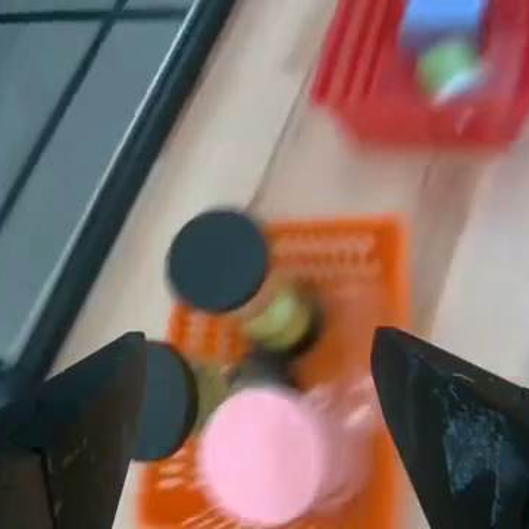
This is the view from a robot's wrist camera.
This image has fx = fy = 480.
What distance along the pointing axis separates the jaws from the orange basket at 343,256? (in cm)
14.0 cm

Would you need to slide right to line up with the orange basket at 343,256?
yes

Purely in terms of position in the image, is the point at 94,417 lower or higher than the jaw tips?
lower

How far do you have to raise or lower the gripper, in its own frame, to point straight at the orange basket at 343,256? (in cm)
down 2.3 cm

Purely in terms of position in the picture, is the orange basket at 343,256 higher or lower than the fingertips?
higher

